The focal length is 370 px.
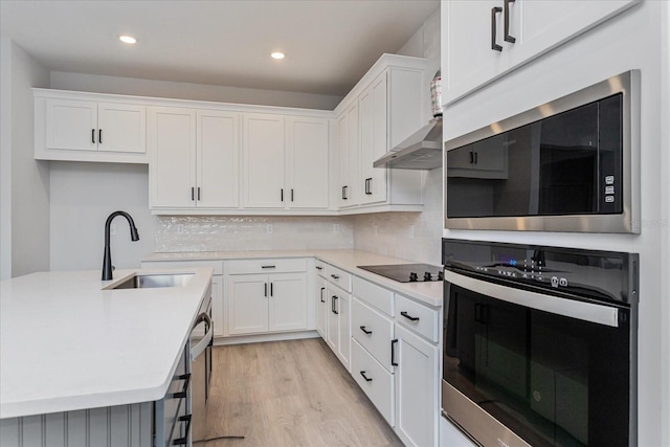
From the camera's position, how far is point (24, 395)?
71cm

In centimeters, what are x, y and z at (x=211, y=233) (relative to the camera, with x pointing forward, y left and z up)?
(418, 138, -12)

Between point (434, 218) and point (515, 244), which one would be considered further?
point (434, 218)

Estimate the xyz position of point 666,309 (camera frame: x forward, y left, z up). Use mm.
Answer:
(652, -578, -150)

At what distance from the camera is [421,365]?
166 centimetres

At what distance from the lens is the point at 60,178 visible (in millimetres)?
3822

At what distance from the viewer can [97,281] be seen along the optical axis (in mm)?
2053

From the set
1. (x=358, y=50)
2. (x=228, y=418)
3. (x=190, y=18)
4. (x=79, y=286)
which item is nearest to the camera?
(x=79, y=286)

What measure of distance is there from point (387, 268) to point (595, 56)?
189 cm

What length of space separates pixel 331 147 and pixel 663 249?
3640 mm

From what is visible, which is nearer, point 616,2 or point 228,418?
point 616,2

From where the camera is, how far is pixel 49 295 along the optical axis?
1.66m

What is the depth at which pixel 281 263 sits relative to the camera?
3.77 m

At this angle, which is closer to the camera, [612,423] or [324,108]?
[612,423]

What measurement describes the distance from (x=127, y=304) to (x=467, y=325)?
1290 millimetres

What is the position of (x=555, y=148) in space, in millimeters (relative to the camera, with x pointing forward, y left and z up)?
(871, -513, 176)

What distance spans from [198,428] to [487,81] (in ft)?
5.47

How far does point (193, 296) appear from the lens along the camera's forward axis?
1.64 m

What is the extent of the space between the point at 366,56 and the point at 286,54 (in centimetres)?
74

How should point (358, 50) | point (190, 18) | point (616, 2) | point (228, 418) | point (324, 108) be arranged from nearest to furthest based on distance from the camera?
point (616, 2) → point (228, 418) → point (190, 18) → point (358, 50) → point (324, 108)

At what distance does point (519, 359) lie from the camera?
1.00m

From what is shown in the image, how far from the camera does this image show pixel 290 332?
152 inches

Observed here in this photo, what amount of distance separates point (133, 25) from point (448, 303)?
10.1 ft
